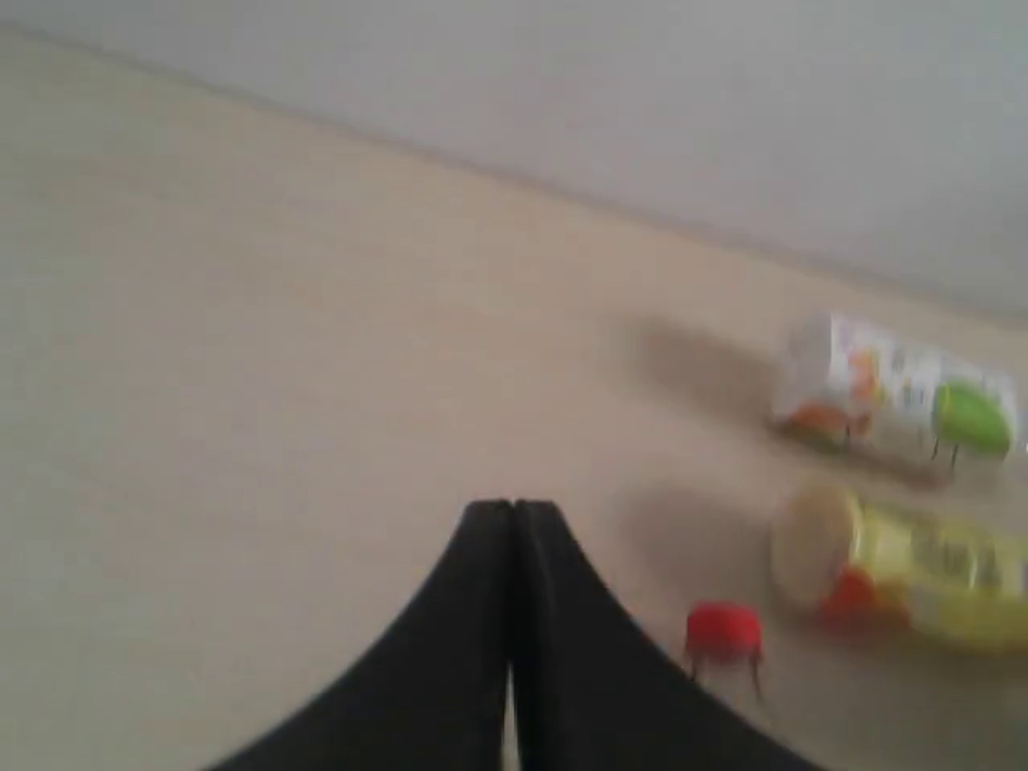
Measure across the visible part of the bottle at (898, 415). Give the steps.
Actual size ≈ 7.3 cm
Edge pixels: (884, 459), (923, 343)
Size in pixels = √((923 − 884)² + (459 − 343)²) = 122 px
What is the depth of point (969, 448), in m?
0.433
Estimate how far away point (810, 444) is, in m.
0.450
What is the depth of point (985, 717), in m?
0.380
